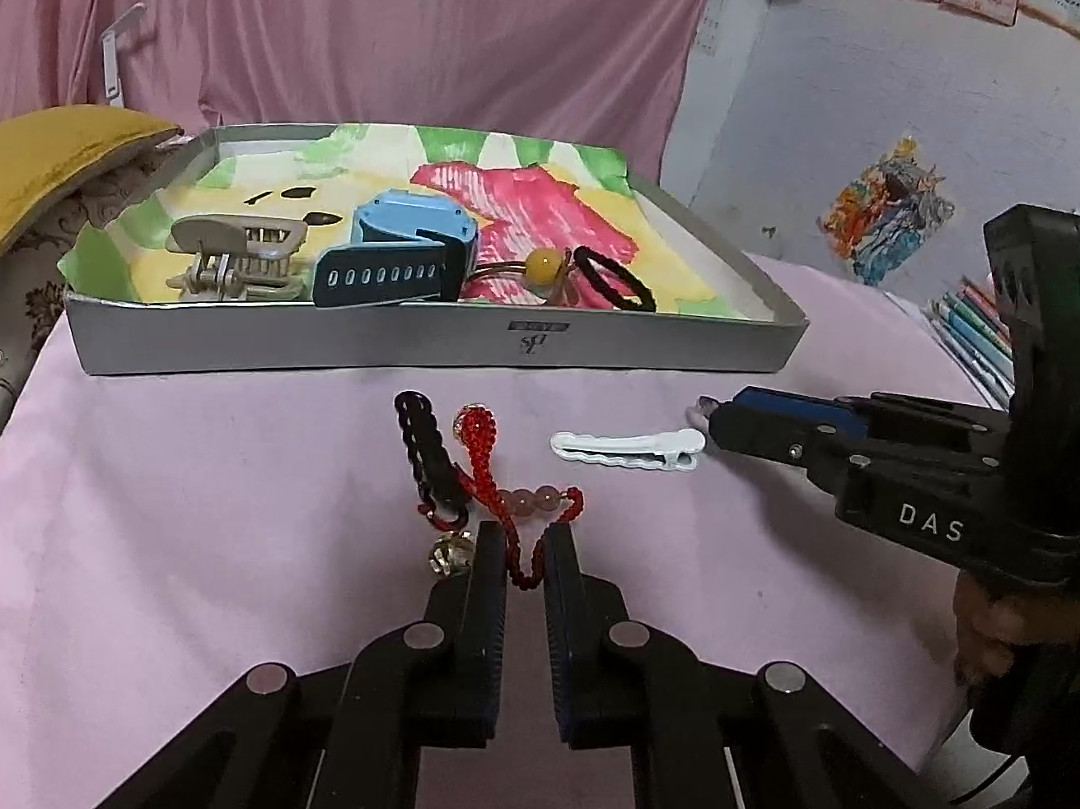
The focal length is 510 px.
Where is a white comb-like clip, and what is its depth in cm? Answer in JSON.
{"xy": [675, 451], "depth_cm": 17.8}
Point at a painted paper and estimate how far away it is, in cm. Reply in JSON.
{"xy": [881, 220], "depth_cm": 89.6}
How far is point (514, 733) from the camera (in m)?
0.105
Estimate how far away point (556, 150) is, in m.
0.377
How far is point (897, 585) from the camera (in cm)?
16.9
